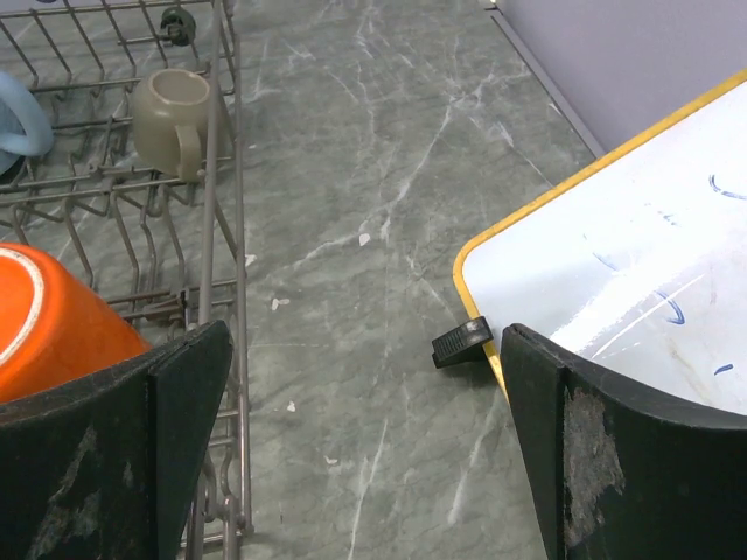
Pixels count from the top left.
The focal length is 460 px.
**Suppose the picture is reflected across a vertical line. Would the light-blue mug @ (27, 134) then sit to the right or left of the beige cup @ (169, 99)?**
right

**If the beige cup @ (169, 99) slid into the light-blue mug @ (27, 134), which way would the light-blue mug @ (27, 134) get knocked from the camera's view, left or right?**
left

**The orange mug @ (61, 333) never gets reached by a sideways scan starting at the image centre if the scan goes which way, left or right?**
right

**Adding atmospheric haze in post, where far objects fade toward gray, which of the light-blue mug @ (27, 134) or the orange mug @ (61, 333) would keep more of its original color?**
the orange mug

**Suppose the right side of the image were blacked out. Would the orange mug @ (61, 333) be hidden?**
no

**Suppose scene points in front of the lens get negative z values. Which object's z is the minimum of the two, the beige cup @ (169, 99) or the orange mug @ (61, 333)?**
the beige cup

